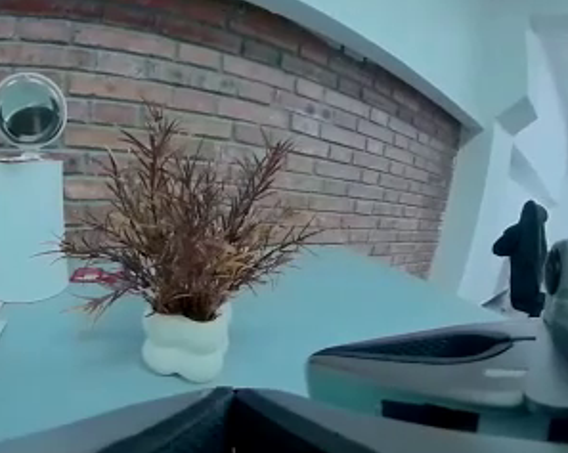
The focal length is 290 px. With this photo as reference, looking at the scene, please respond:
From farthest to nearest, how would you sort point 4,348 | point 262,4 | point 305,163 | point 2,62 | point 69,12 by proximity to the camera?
point 305,163
point 262,4
point 69,12
point 2,62
point 4,348

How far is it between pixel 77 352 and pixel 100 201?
411 mm

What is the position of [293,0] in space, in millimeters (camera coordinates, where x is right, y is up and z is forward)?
(43, 545, 619)

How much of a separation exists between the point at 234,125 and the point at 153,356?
0.619 meters

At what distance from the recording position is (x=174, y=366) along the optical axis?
26.1 cm

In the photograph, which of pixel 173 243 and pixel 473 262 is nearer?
pixel 173 243

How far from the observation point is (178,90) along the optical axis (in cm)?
62.3

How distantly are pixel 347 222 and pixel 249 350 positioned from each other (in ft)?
2.659

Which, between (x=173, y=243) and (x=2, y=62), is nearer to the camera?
(x=173, y=243)

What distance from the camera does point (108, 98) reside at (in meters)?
0.529

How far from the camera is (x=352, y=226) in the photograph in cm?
111.0

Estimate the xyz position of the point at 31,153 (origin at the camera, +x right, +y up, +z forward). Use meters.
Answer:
(-0.425, 0.138, 0.377)

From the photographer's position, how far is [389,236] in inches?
50.66

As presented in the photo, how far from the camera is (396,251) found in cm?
135.9

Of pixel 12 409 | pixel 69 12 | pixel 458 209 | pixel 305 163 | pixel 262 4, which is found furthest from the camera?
pixel 458 209

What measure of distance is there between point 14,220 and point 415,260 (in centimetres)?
163.1

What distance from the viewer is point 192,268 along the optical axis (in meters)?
0.229

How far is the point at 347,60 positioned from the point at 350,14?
0.197 meters

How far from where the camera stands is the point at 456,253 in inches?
60.97

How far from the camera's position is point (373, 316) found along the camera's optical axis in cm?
51.1

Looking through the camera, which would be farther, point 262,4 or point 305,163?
point 305,163

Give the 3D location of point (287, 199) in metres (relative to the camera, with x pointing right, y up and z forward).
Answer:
(0.013, 0.082, 0.891)

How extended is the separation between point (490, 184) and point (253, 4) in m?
1.466
